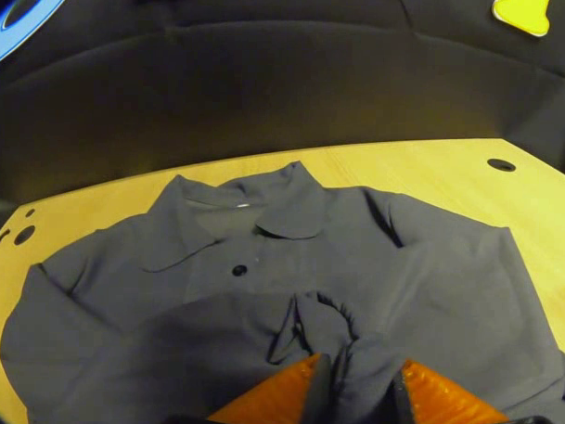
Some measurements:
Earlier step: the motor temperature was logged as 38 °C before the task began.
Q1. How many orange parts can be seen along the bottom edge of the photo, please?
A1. There are two orange parts along the bottom edge.

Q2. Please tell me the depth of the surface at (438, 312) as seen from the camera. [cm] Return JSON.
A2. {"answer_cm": 19.0}

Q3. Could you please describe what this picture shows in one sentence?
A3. A grey collared shirt is laid out on a pale wooden table, with some of its fabric bunched up between orange gripper fingers in front of a dark background.

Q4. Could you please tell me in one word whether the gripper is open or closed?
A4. Closed

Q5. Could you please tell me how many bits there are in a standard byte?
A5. Eight bits

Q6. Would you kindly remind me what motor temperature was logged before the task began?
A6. The logged motor temperature was 38 °C.

